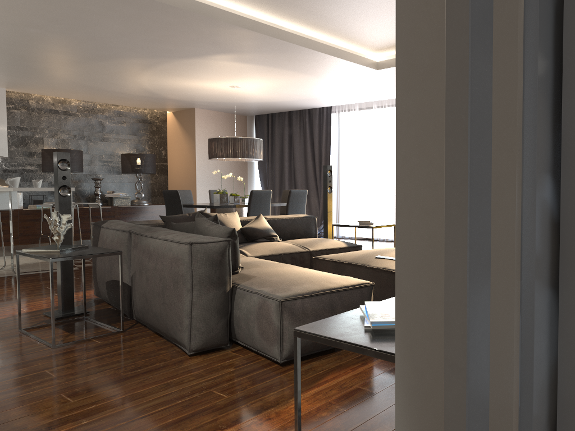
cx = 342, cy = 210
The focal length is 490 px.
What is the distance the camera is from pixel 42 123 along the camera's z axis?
8.15 metres

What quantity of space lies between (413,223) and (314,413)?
4.93 ft

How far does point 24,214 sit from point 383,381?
697cm

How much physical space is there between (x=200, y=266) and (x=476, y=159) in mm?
2551

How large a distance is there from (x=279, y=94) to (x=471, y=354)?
7.74 meters

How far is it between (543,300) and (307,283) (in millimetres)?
2322

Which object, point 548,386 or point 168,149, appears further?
point 168,149

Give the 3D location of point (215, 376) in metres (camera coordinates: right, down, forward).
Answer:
(-0.66, 0.87, 2.59)

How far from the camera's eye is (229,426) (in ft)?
6.71

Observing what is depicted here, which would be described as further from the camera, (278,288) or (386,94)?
(386,94)

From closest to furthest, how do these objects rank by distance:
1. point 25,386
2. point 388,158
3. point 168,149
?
1. point 25,386
2. point 388,158
3. point 168,149

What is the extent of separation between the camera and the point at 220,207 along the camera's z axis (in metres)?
6.57

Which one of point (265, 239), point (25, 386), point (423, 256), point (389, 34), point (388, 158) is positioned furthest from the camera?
point (388, 158)

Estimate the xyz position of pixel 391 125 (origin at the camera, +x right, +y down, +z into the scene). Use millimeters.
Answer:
(907, -1538, 8972)

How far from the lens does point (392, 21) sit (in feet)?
16.6

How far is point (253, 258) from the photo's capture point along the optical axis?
4111 millimetres

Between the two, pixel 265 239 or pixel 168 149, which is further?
pixel 168 149

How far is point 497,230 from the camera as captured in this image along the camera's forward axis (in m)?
0.63

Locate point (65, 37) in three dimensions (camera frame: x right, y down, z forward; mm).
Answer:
(-2755, -1733, 4938)

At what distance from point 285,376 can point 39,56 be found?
5120 millimetres

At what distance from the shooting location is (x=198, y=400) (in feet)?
7.52

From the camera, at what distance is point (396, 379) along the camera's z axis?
1006mm

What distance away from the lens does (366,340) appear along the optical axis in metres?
1.37
